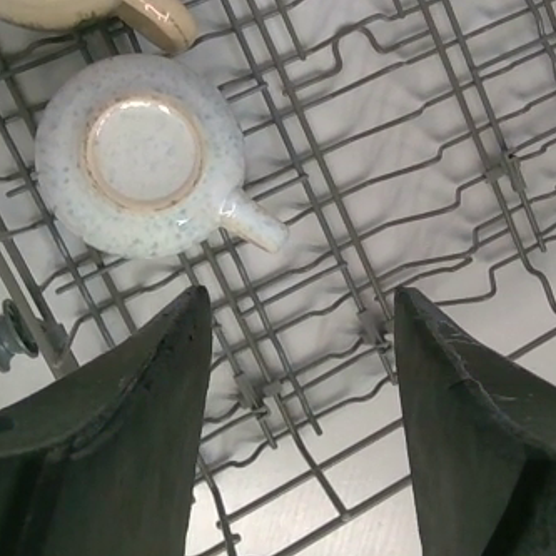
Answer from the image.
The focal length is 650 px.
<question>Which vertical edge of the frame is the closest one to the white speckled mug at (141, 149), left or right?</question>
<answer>left</answer>
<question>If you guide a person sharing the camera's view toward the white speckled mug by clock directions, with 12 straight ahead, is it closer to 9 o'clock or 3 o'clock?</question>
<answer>9 o'clock</answer>
